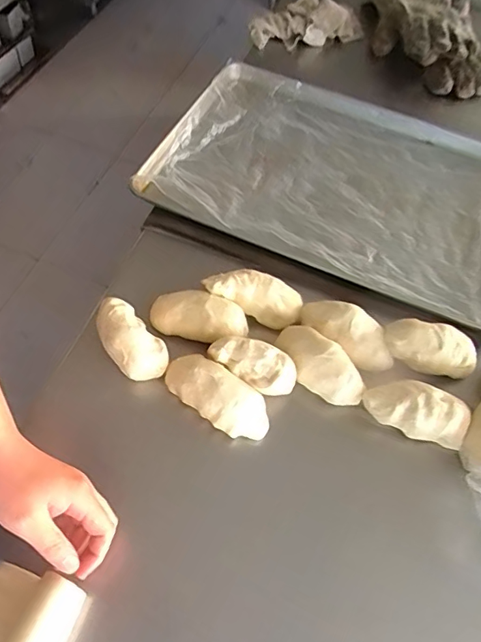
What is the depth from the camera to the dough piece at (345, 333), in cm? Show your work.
Edge pixels: (307, 302), (391, 368)
Physical span across the view ≈ 13.6 cm
Span in pixels = sqrt((391 - 307)^2 + (368 - 302)^2) = 107 px
Focal length ≈ 490 px
Depth = focal length * physical span / span in pixels = 490 * 13.6 / 107 = 62.3 cm
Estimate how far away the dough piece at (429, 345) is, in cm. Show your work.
Edge pixels: (384, 340), (476, 356)
Physical span across the view ≈ 11.7 cm
Span in pixels = sqrt((476 - 384)^2 + (356 - 340)^2) = 93 px
Depth = focal length * physical span / span in pixels = 490 * 11.7 / 93 = 61.6 cm
